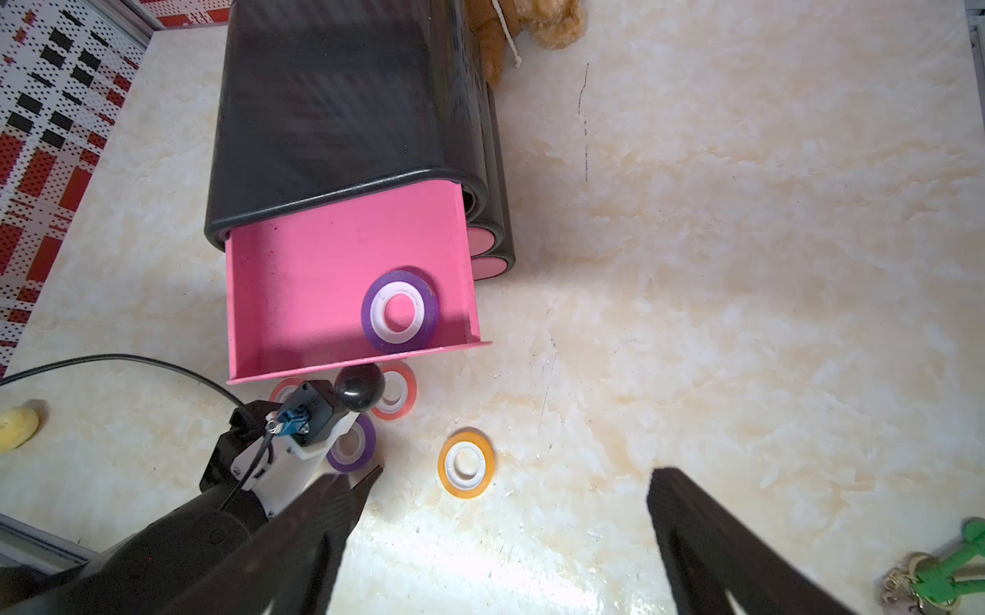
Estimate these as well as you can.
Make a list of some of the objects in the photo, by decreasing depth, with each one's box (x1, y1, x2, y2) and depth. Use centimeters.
- red tape roll: [372, 361, 418, 421], 36.3 cm
- yellow object: [438, 430, 495, 499], 32.4 cm
- black pink drawer unit: [205, 0, 515, 383], 23.8 cm
- purple tape roll: [362, 270, 439, 354], 23.5 cm

